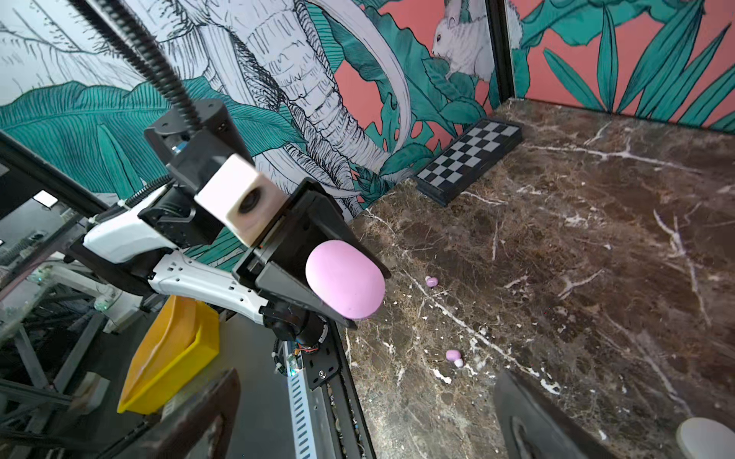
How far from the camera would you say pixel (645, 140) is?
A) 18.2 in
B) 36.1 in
A) 18.2 in
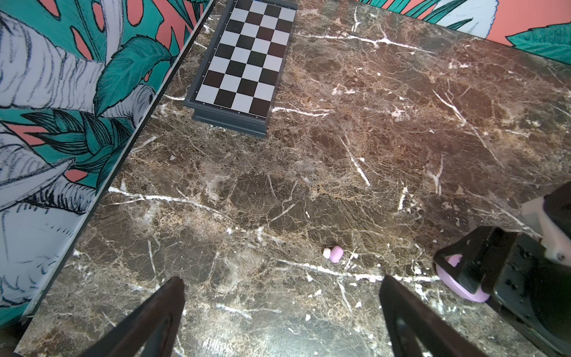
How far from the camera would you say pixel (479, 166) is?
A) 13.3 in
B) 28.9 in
A) 13.3 in
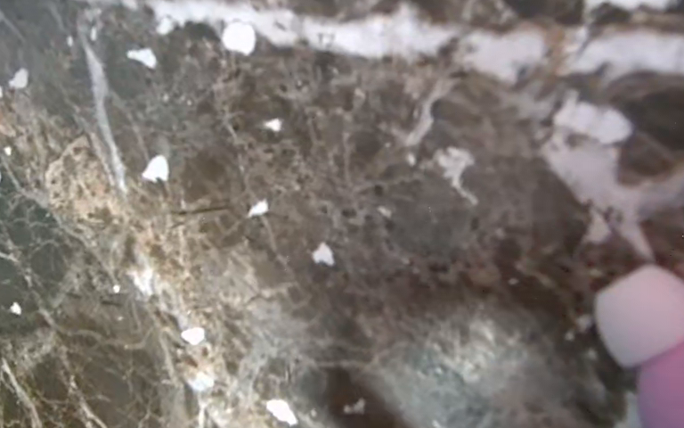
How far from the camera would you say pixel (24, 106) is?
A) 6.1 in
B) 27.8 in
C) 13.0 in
A) 6.1 in
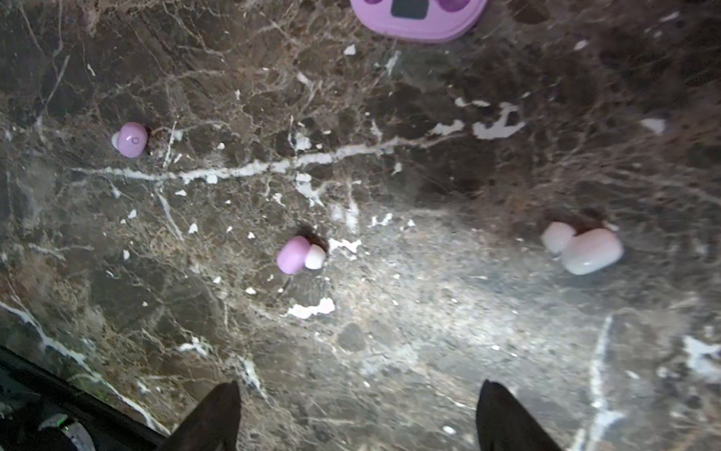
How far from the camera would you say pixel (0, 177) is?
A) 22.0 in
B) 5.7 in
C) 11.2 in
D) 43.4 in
C) 11.2 in
